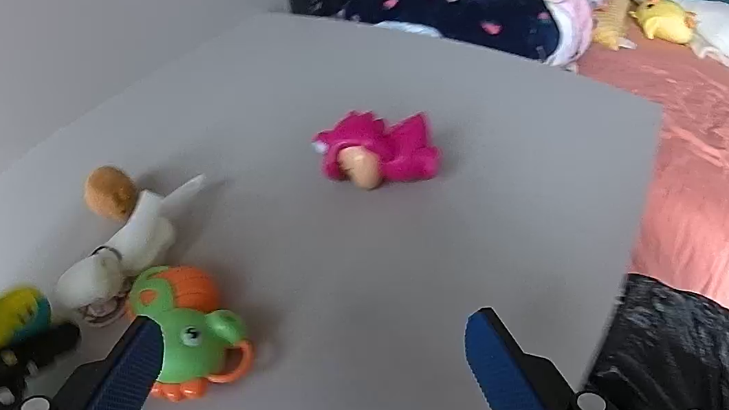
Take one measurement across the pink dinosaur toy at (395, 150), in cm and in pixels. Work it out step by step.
Real span ~ 6.6 cm
Edges: (318, 150), (438, 150)
Span in the image = 438 - 318 = 120 px
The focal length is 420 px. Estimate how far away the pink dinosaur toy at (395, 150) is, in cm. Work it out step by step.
Depth = focal length * real span / span in the image = 420 * 6.6 / 120 = 23.1 cm
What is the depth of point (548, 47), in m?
0.463
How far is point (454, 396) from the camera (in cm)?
14.9
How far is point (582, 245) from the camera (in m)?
0.186
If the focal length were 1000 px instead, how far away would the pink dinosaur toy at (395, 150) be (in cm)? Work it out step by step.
Depth = focal length * real span / span in the image = 1000 * 6.6 / 120 = 55.0 cm
